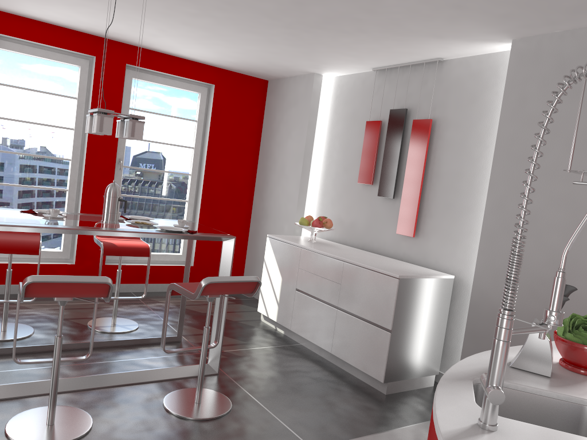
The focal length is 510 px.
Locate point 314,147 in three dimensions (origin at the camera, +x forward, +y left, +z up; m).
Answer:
(5.64, -0.24, 0.81)

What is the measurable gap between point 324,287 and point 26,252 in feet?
7.55

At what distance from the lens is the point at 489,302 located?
3504mm

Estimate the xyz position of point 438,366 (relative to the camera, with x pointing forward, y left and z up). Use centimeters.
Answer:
(396, -113, -114)

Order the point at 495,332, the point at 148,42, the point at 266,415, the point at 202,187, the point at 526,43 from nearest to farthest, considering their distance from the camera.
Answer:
the point at 495,332 → the point at 266,415 → the point at 526,43 → the point at 148,42 → the point at 202,187

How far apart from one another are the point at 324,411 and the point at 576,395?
190cm

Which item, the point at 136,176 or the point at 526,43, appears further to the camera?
the point at 136,176

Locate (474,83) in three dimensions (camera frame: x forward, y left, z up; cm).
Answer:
(398, -141, 106)

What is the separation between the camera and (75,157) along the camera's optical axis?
5171mm

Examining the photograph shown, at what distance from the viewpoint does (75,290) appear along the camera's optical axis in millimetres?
2463

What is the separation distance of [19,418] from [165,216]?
3303 millimetres

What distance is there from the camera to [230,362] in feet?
12.8

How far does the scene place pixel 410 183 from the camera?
4.37m

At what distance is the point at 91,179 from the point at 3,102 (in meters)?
1.04

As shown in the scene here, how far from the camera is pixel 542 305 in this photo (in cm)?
320

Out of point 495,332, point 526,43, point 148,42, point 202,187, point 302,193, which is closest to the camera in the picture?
point 495,332

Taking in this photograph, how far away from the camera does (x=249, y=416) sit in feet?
10.1

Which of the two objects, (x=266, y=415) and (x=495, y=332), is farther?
(x=266, y=415)

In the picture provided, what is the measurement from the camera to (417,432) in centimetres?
315

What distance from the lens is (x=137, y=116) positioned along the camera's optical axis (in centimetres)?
332

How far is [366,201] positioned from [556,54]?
6.94ft

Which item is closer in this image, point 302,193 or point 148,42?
point 148,42

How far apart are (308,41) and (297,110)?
1408 millimetres
